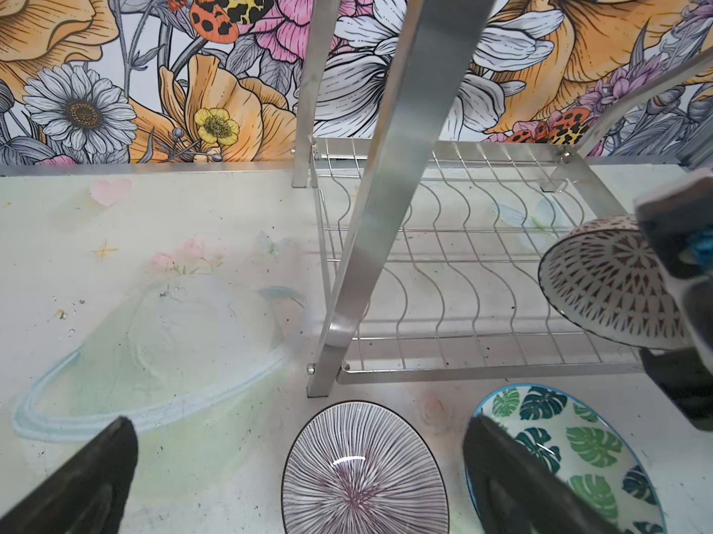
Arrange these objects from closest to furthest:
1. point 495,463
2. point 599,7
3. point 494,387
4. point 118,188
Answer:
point 495,463, point 494,387, point 118,188, point 599,7

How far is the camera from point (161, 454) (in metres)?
0.270

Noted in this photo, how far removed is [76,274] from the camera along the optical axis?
1.078ft

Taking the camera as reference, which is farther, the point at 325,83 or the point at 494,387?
the point at 325,83

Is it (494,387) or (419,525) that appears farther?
(494,387)

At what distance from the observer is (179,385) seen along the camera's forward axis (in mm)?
299

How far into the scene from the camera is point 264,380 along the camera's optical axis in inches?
12.66

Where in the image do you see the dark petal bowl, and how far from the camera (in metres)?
(606, 283), 0.337 metres

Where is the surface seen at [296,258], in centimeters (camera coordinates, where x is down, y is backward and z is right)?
(-1.0, -40.1, -7.5)

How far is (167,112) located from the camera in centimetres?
40.9

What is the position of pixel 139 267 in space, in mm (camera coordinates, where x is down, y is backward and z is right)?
(1, -349, -245)

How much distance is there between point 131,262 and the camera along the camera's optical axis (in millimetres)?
351

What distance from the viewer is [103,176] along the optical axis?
0.405m

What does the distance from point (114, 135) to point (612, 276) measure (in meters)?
0.585

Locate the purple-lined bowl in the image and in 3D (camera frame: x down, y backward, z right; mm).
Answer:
(360, 483), at (165, -293, 0)

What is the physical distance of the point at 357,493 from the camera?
0.948 feet

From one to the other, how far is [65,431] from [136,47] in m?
0.376

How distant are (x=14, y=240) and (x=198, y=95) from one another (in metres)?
0.270
